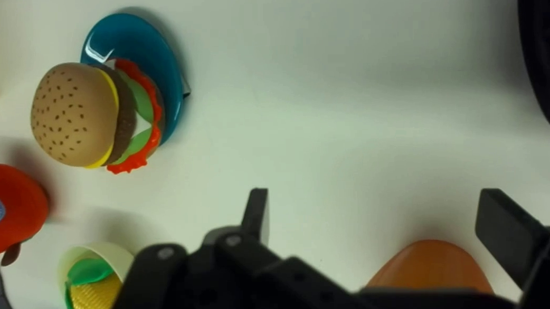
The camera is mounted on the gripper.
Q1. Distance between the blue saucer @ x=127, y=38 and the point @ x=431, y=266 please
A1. about 239 millimetres

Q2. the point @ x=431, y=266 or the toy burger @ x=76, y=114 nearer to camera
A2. the point @ x=431, y=266

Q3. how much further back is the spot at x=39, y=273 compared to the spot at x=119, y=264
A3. about 113 millimetres

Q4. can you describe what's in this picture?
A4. a black gripper is over a white surface with a toy burger on a blue dish, a pale cup holding a toy corn cob, and some red and orange objects partly in view.

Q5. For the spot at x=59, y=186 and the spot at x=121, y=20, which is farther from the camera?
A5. the spot at x=59, y=186

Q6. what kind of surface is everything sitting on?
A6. the things are on a plain, smooth white surface.

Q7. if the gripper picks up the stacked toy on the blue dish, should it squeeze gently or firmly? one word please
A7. gently

